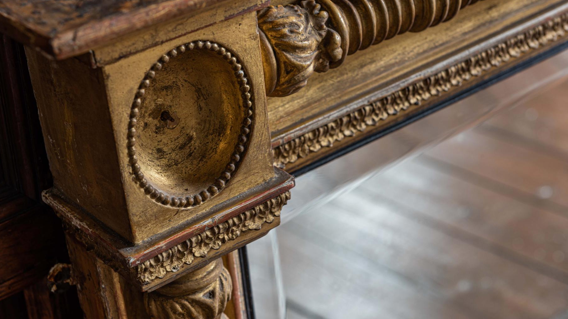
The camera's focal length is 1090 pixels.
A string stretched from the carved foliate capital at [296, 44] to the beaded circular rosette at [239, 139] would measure 6 cm.
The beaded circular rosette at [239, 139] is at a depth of 57 cm.
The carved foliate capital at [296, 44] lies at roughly 59 cm from the camera.
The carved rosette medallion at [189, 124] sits 56 cm from the camera.
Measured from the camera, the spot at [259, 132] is 58 cm away.
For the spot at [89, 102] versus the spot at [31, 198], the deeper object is the spot at [31, 198].
